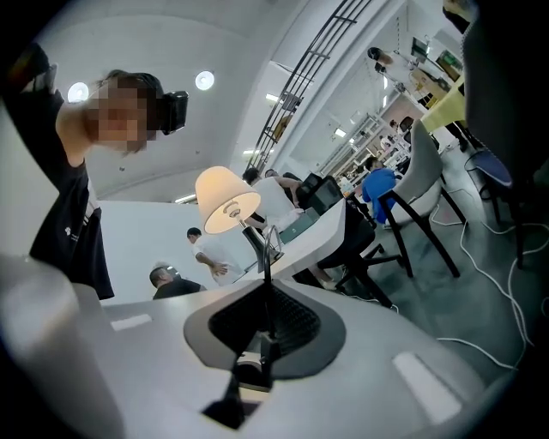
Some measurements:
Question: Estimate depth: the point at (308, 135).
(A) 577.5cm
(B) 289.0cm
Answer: (B) 289.0cm

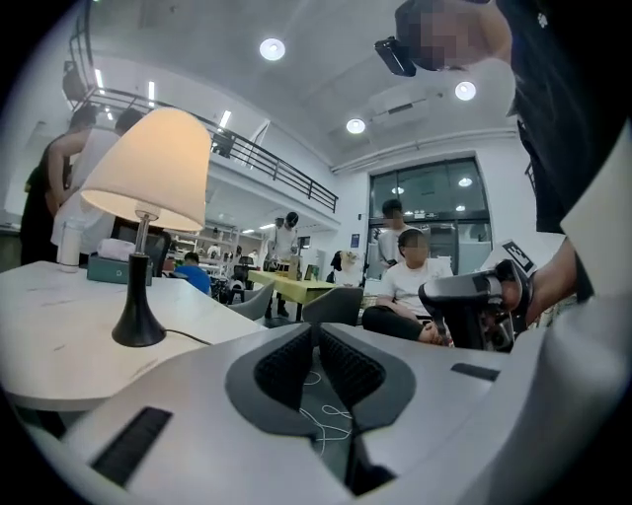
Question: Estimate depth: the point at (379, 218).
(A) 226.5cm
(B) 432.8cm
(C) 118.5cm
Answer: (B) 432.8cm

